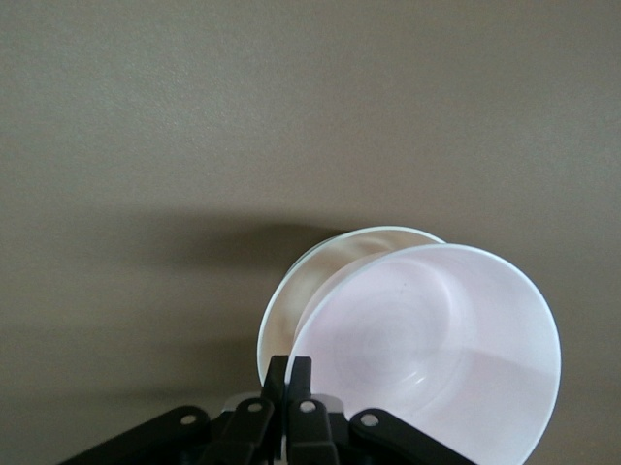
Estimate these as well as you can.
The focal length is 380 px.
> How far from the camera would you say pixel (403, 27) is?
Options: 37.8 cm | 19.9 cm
19.9 cm
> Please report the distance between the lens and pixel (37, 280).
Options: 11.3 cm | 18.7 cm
18.7 cm
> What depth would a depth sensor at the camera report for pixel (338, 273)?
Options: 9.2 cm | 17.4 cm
17.4 cm
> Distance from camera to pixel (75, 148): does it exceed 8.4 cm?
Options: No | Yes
Yes
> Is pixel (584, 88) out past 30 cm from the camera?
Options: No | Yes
No
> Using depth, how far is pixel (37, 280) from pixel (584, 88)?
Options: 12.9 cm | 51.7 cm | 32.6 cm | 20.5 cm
32.6 cm
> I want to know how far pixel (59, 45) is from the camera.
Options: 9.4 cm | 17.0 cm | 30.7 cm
17.0 cm
